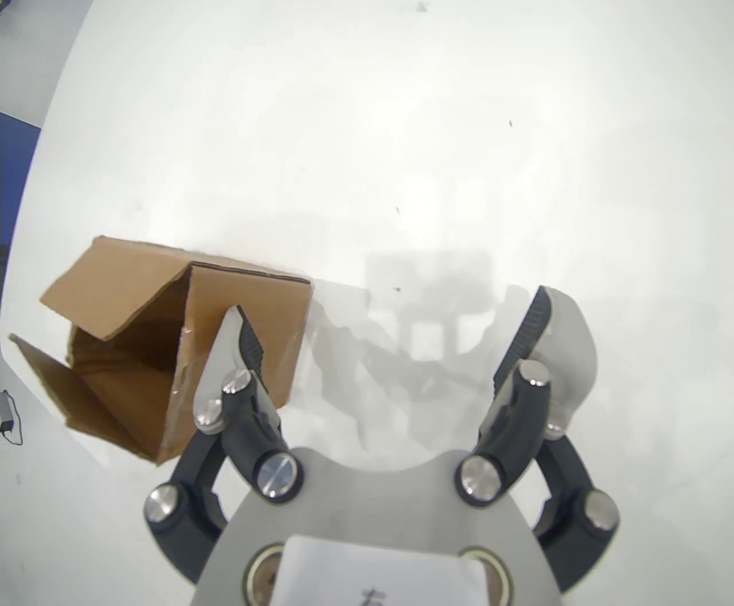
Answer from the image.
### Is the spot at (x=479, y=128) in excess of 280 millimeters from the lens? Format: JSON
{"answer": false}

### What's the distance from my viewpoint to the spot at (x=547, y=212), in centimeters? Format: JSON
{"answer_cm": 13.8}

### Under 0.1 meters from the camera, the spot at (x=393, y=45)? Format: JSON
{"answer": false}

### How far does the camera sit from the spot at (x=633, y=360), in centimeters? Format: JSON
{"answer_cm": 12.3}

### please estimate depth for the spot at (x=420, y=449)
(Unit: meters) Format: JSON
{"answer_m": 0.148}

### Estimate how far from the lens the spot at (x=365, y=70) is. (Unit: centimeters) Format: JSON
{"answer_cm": 17.4}

